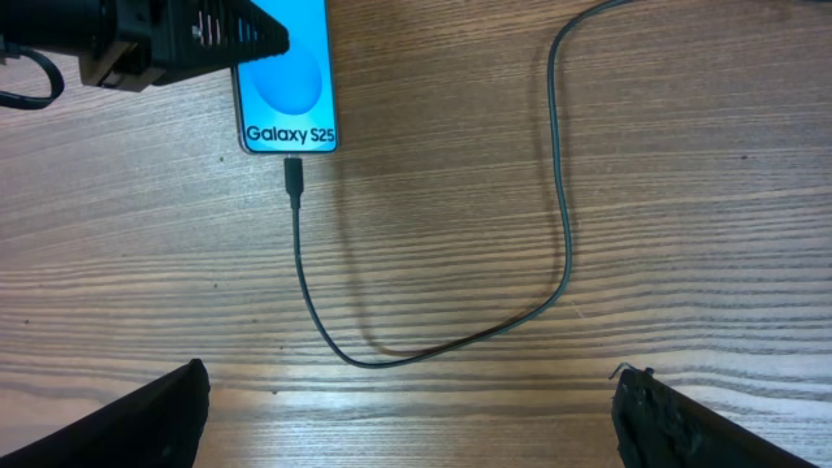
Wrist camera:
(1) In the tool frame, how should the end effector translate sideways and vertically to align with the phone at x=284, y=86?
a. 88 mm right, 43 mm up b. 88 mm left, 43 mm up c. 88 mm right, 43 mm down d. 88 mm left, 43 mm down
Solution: b. 88 mm left, 43 mm up
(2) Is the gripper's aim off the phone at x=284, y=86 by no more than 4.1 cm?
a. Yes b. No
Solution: b. No
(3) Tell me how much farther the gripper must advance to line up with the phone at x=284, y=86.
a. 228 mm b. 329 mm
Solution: a. 228 mm
